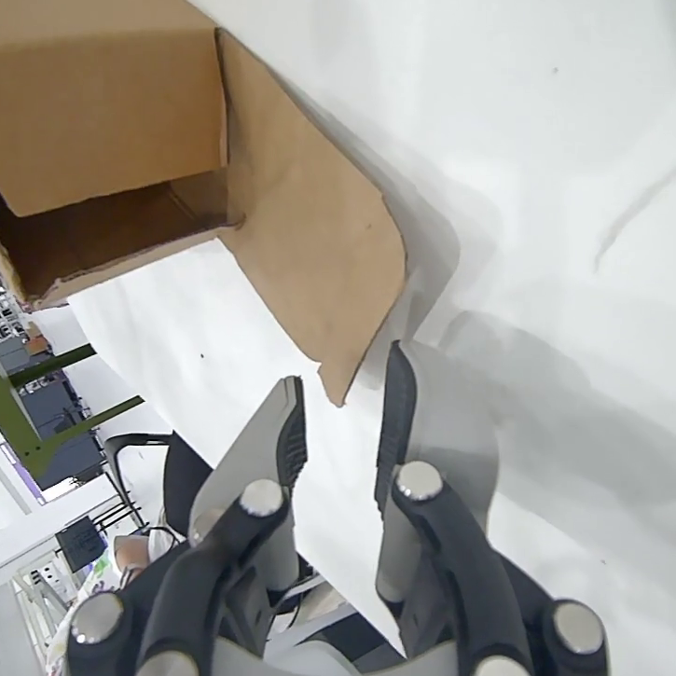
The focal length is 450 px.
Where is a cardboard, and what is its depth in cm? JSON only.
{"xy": [70, 100], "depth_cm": 11.2}
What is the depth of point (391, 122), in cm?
10.2
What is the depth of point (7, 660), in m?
4.176
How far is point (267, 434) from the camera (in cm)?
10.2
